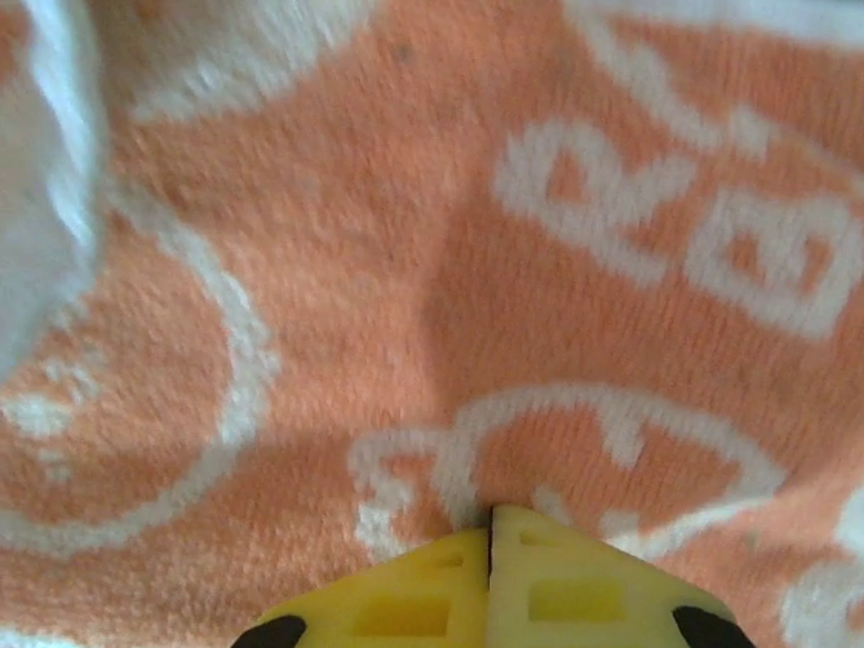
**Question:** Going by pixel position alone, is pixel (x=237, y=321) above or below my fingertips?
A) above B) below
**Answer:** A)

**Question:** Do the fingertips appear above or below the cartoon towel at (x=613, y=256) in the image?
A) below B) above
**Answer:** A)

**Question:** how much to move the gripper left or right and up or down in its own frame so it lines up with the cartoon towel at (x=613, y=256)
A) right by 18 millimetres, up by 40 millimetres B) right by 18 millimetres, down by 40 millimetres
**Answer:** A)

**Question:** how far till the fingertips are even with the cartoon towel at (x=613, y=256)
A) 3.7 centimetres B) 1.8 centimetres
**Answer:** B)

